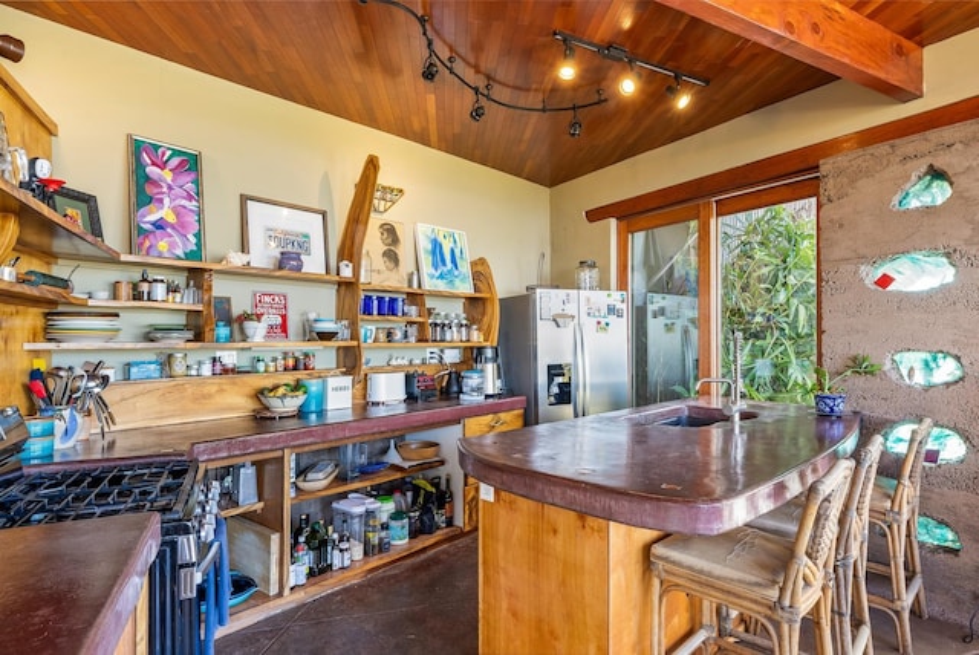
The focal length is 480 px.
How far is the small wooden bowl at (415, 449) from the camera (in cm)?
328.5
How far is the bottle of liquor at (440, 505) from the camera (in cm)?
327.5
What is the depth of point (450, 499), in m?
3.305
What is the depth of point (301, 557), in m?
2.525
